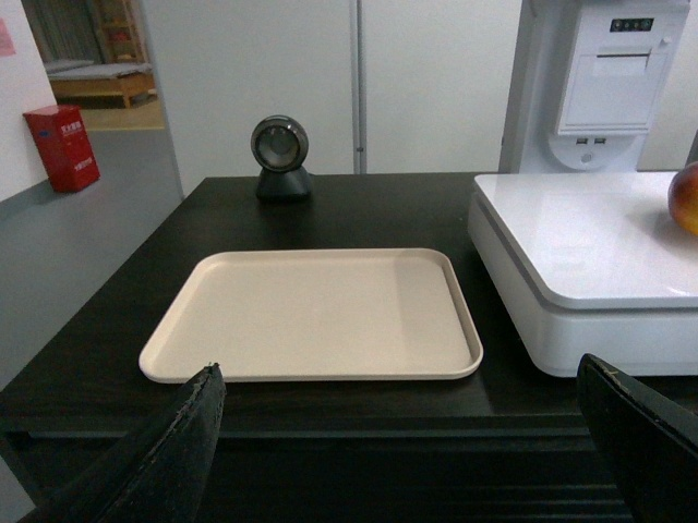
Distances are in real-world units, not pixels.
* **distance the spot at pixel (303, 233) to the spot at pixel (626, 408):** 569 millimeters
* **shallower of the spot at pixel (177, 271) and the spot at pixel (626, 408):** the spot at pixel (626, 408)
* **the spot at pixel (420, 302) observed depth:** 468 millimeters
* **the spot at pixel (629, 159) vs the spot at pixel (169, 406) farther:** the spot at pixel (629, 159)
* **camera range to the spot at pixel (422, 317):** 445 millimeters
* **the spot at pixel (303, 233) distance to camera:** 631 millimeters
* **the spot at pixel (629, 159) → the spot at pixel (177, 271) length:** 645 millimeters
